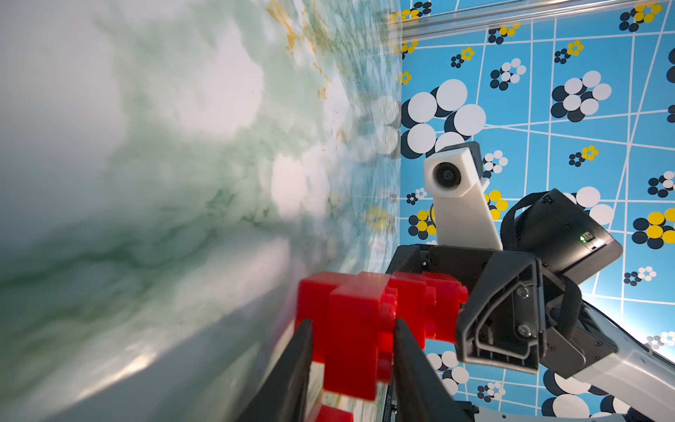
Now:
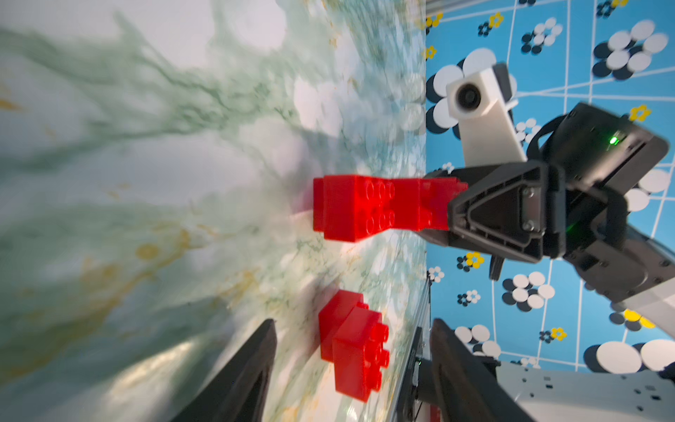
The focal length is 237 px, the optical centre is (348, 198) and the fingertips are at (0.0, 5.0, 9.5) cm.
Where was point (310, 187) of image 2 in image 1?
[293, 296]
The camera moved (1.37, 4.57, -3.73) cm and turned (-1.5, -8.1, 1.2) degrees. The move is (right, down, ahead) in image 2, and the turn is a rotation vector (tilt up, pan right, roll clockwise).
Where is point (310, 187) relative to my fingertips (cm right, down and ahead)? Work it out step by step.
Same point in image 1: (293, 296)
Lens distortion: small
Corrected for the turn = (293, 296) rotated by (1.5, 8.1, -1.2) degrees = (330, 288)
Shift in y = 288 − 187 = 101 px
Pixels from centre = 288 − 198 = 90 px
Depth = (focal length × move down − pixels from centre × move ahead) / shift = (237 × 4.57 − 90 × (-3.73)) / 101 = (1083.09 − (-335.7)) / 101 = 1418.79 / 101 = 14.0 cm
Right of the camera = (x − centre x) × depth / focal length = (310 − 348) × 14.0 / 237 = -2.2 cm
Down from the camera = (y − centre y) × depth / focal length = (187 − 198) × 14.0 / 237 = -0.6 cm
Offset = (right, down, depth) − fingertips = (-2.2, -0.6, 14.0) − (0.0, 5.0, 9.5) = (-2.2, -5.6, 4.5) cm
Between the fingers? no
